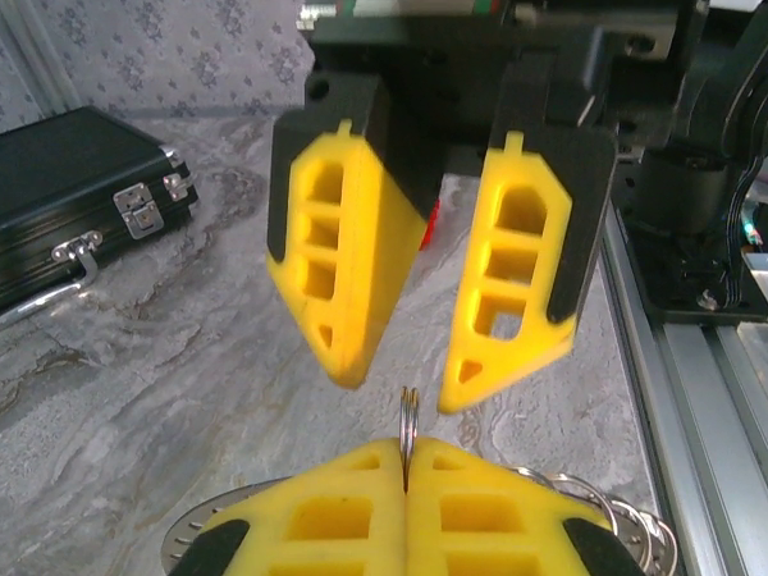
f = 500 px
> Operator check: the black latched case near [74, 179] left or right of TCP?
Hmm, left.
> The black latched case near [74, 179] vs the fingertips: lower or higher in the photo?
In the photo, the black latched case near [74, 179] appears higher than the fingertips.
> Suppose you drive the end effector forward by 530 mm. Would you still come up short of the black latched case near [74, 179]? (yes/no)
No.
